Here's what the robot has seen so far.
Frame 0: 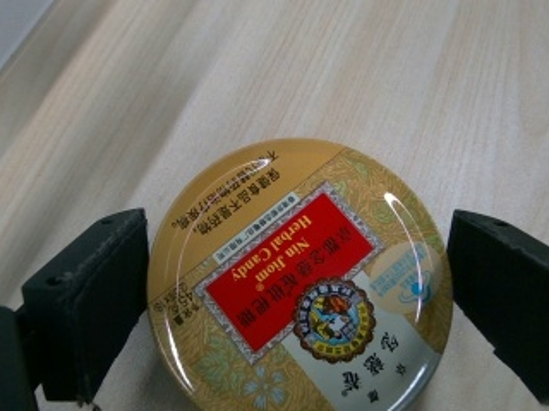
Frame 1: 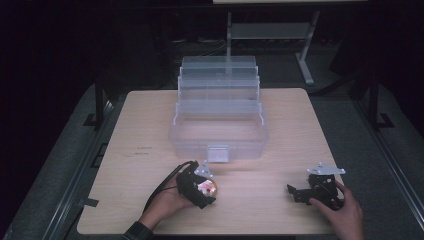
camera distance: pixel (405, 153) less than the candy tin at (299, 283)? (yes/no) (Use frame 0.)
No.

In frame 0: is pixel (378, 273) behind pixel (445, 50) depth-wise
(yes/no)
No.

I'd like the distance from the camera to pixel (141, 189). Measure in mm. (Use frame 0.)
Maybe 113 millimetres.

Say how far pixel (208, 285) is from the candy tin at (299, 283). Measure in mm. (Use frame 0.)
approx 21 millimetres

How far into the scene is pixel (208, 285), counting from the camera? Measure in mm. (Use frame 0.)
It's 84 millimetres away.

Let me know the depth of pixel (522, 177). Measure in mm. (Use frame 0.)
121 millimetres.

